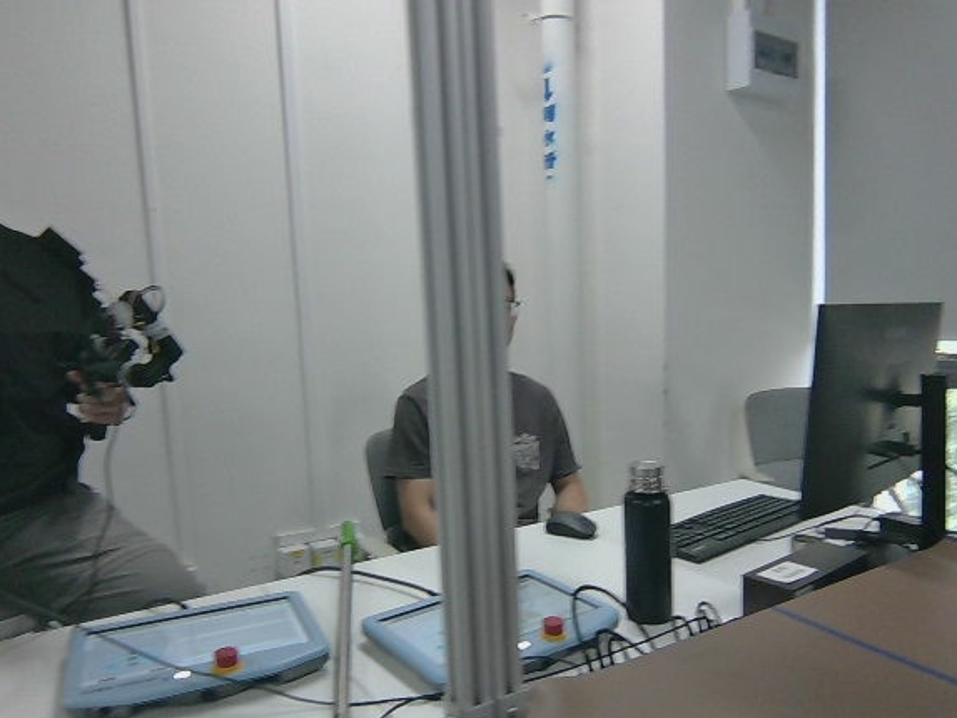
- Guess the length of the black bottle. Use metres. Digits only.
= 0.226
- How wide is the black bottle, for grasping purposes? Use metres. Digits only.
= 0.063
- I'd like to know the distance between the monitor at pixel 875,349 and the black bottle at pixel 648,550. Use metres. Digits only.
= 0.446
